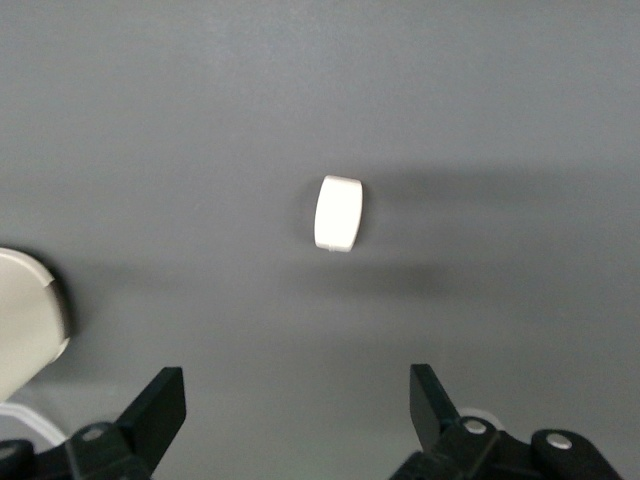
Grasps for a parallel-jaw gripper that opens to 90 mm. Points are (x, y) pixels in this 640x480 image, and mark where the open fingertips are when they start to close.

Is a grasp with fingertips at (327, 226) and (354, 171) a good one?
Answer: No

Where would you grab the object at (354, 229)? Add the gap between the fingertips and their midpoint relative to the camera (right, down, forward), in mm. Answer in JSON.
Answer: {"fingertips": [[306, 205], [370, 216]], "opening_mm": 59, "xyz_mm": [14, -30, 353]}

